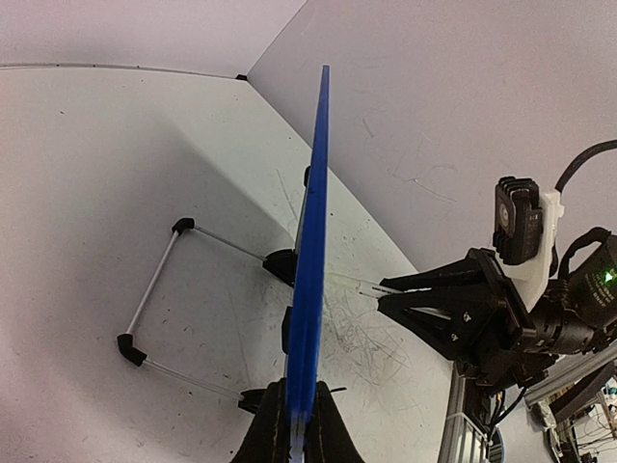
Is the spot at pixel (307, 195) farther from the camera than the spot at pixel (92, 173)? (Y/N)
N.
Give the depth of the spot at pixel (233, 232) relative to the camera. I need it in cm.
35.8 centimeters.
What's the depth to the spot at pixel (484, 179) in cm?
56.1 centimeters.
